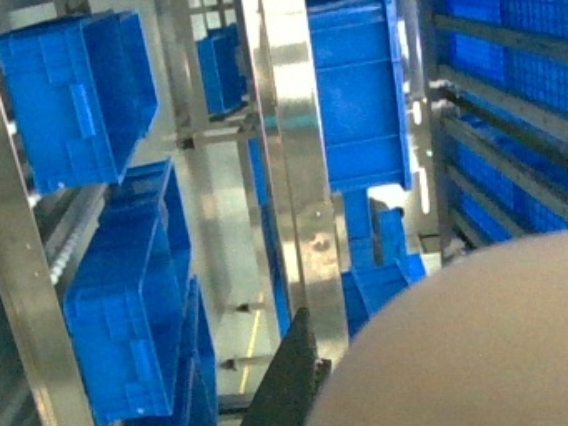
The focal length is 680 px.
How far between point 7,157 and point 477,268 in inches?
43.44

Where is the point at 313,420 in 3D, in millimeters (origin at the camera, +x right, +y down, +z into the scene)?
(4, 25, 81)

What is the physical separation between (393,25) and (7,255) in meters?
0.801

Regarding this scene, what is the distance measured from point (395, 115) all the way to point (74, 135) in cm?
60.3

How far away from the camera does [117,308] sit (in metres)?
1.268

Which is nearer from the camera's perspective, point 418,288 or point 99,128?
point 418,288

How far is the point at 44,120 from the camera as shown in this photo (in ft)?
3.773

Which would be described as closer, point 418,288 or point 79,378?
point 418,288

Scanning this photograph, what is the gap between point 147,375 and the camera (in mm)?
1292

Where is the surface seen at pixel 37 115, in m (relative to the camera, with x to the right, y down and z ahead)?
(-0.418, -0.167, 1.146)

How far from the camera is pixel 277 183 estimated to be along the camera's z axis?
1100 millimetres

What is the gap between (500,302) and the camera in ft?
0.248

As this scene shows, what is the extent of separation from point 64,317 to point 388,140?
0.692 meters

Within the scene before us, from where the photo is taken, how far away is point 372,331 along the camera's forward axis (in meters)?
0.086

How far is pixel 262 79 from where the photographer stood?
3.364 feet

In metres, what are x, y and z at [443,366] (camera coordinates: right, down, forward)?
(0.017, 0.017, 0.073)

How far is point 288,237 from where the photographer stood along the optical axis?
44.26 inches

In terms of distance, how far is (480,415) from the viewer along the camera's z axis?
68 mm
